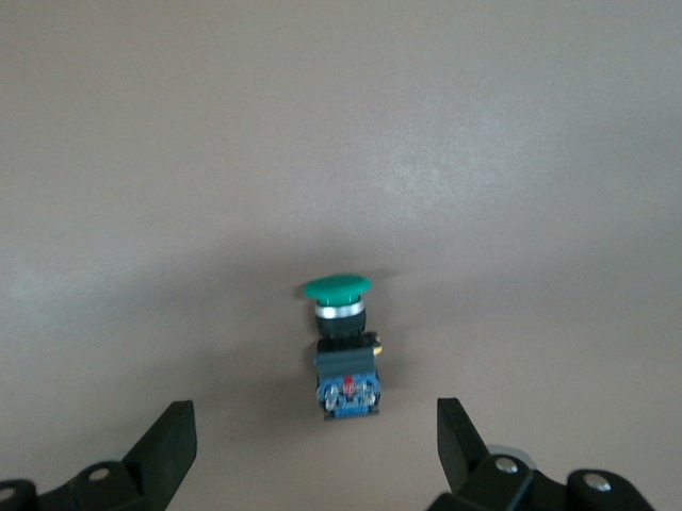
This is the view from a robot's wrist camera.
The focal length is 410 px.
Depth of the button at pixel x=344, y=352 from the viewer?
(1) 14.2 cm
(2) 22.5 cm
(2) 22.5 cm
What is the distance between the camera and pixel x=487, y=218?
(1) 87.9 cm
(2) 24.9 cm
(3) 46.7 cm
(2) 24.9 cm
Where along the depth axis is pixel x=398, y=395, counting from the camera?
(1) 25.8 cm
(2) 13.2 cm
(3) 50.5 cm
(1) 25.8 cm
Estimate the camera's range to pixel x=127, y=32.
(1) 60.7 cm
(2) 38.3 cm
(3) 24.1 cm
(3) 24.1 cm
Give me the range from the camera to pixel x=282, y=319.
(1) 241.0 cm
(2) 25.5 cm
(3) 114.0 cm
(4) 53.9 cm
(2) 25.5 cm
camera to pixel x=99, y=309 distance pls
(1) 89.8 cm
(2) 13.6 cm
(3) 47.9 cm
(4) 25.5 cm
(4) 25.5 cm
What's the depth of pixel x=523, y=373 in this frame?
(1) 61.2 cm
(2) 25.6 cm
(3) 39.6 cm
(2) 25.6 cm
